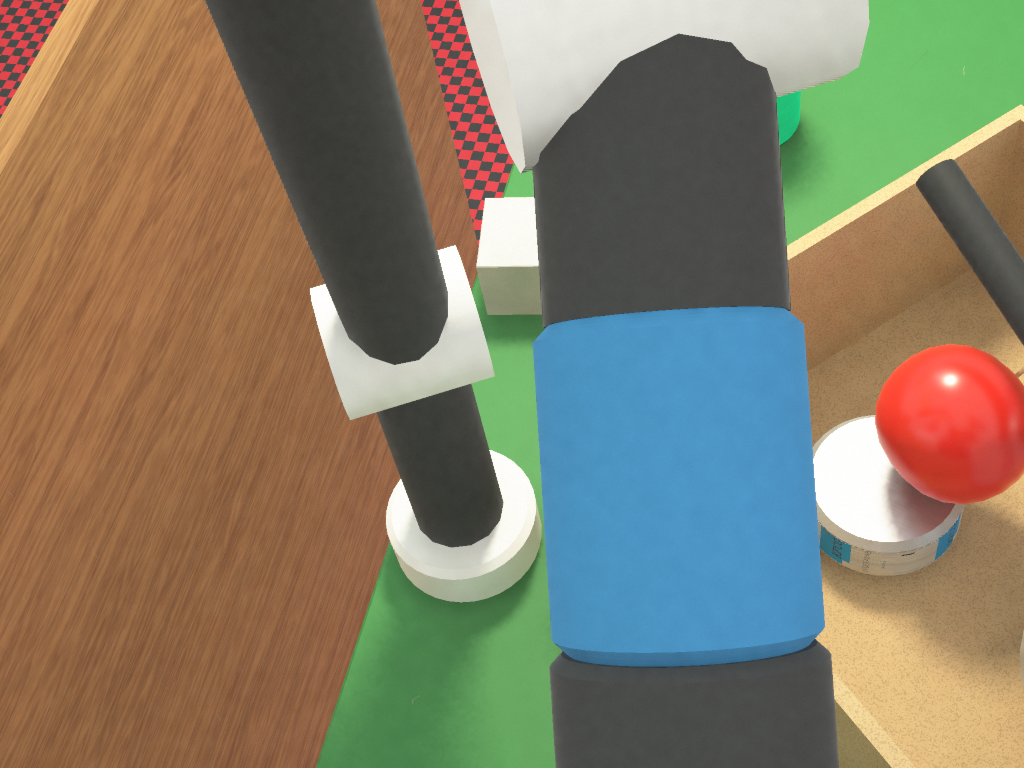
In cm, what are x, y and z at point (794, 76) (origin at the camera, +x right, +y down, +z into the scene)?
(5.5, -6.0, 29.4)

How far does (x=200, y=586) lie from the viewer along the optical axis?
3.919 ft

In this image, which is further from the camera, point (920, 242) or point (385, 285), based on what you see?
point (920, 242)

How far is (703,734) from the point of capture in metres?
0.269

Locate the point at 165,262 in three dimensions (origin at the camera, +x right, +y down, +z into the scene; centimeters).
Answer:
(-24.6, -8.6, 106.8)

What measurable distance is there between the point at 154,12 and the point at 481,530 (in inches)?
17.47

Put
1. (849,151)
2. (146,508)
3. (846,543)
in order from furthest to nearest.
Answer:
1. (146,508)
2. (849,151)
3. (846,543)

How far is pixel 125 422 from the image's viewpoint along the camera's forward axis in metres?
1.042

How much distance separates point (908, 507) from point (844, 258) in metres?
0.139

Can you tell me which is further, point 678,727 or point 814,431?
point 814,431

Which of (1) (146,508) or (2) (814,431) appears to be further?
(1) (146,508)

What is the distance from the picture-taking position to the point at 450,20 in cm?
244.7

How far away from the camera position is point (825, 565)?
32.01 inches

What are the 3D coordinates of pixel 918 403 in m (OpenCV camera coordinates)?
(0.199, 0.010, 0.736)

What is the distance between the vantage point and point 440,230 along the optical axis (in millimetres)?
1679

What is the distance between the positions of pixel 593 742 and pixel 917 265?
645mm

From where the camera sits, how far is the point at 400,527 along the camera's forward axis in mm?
824

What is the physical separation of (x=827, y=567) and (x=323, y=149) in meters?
0.433

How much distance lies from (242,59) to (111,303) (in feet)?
1.917

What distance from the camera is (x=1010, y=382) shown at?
736 millimetres

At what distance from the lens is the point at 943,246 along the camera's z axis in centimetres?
87.2

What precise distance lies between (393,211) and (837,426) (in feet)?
1.198

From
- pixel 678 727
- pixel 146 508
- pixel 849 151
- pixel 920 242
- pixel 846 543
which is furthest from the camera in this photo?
pixel 146 508
